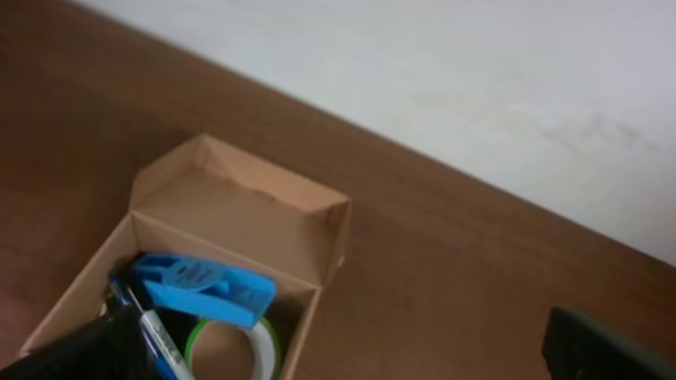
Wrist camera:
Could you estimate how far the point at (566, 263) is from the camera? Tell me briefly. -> Looks like 642 mm.
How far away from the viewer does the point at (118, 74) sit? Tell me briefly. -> Somewhere near 611 mm.
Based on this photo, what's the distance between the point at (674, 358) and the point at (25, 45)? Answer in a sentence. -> My estimate is 1031 mm.
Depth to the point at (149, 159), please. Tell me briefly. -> Estimated at 546 mm.
